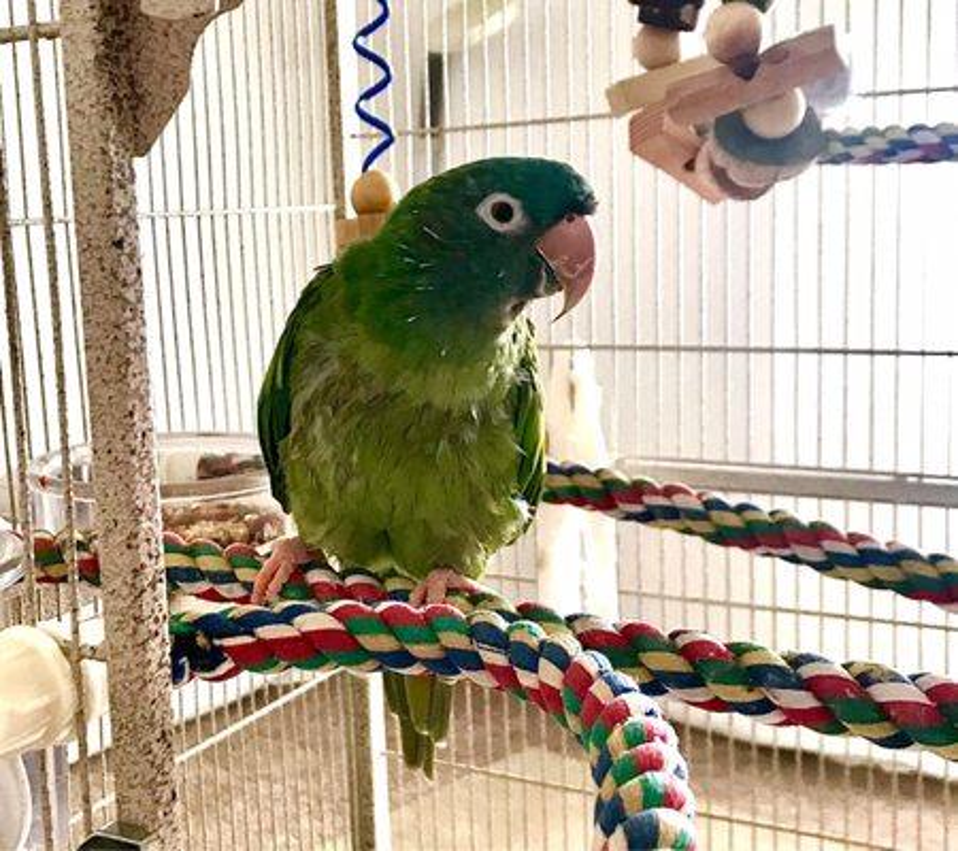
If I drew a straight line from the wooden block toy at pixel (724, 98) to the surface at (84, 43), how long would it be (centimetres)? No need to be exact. Close to 26 cm.
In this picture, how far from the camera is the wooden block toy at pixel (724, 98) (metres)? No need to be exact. Somewhere near 0.71 m.
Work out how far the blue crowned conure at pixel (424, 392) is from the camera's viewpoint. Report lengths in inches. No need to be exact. Depth: 32 in.
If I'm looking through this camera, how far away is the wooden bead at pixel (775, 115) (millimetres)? About 721 mm from the camera.
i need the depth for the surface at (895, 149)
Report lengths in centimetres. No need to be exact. Roughly 77 cm.
